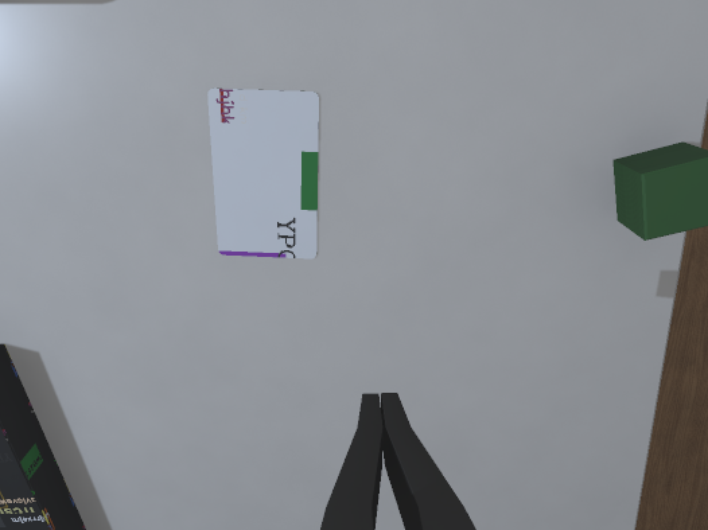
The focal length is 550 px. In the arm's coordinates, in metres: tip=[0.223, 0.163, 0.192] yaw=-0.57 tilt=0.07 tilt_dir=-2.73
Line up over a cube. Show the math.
Cube: at (662, 190)
Where the gripper would land: (371, 242)
Gap right in the picture ≈ 0.128 m
Gap up in the picture ≈ 0.036 m
Picture right, in the arm's axes = (cos(yaw), sin(yaw)) = (cos(-0.57), sin(-0.57)) = (0.842, -0.540)
Picture up, in the arm's axes = (-sin(yaw), cos(yaw)) = (0.540, 0.842)
Move = gap right × picture right + gap up × picture up = 0.128 × (0.842, -0.540) + 0.036 × (0.540, 0.842) = (0.127, -0.039) m
Target = tip + move = (0.223, 0.163) + (0.127, -0.039) = (0.350, 0.124) m
Length of the move = √(0.127² + (-0.039)²) = 0.133 m
Lined up before the move (within 0.02 m)? 0.133 ≥ 0.02, so no
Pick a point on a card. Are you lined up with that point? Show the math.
Card: at (265, 171)
Where the gripper would land: (371, 242)
Gap right in the picture ≈ -0.054 m
Gap up in the picture ≈ 0.039 m
Picture right, in the arm's axes = (cos(yaw), sin(yaw)) = (cos(-0.57), sin(-0.57)) = (0.842, -0.540)
Picture up, in the arm's axes = (-sin(yaw), cos(yaw)) = (0.540, 0.842)
Move = gap right × picture right + gap up × picture up = -0.054 × (0.842, -0.540) + 0.039 × (0.540, 0.842) = (-0.024, 0.062) m
Target = tip + move = (0.223, 0.163) + (-0.024, 0.062) = (0.199, 0.225) m
Length of the move = √((-0.024)² + 0.062²) = 0.066 m
Lined up (within 0.02 m)? 0.066 ≥ 0.02, so no
